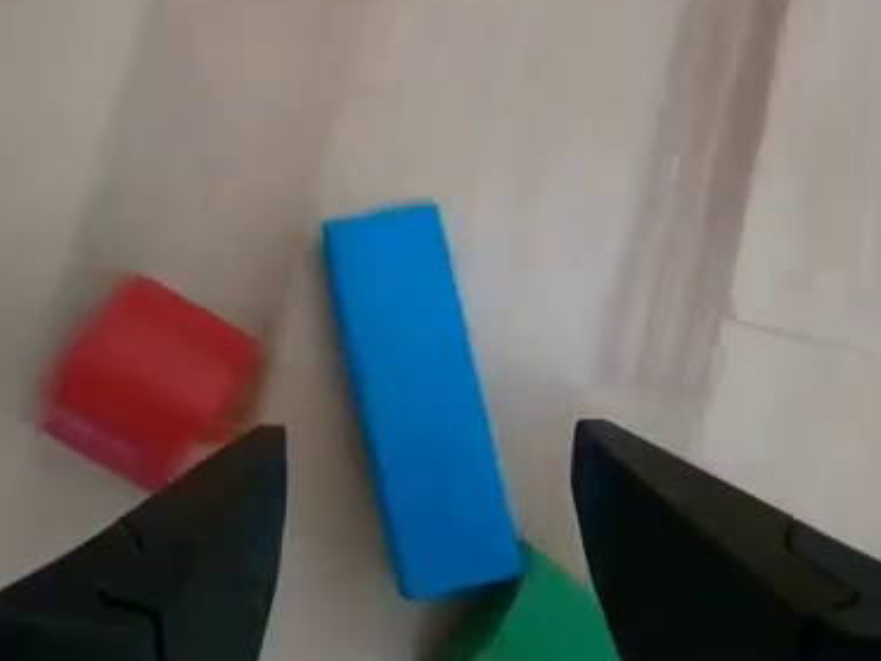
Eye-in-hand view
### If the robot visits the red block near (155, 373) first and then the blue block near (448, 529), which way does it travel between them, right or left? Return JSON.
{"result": "right"}

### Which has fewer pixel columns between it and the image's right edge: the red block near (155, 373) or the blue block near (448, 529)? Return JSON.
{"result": "the blue block"}

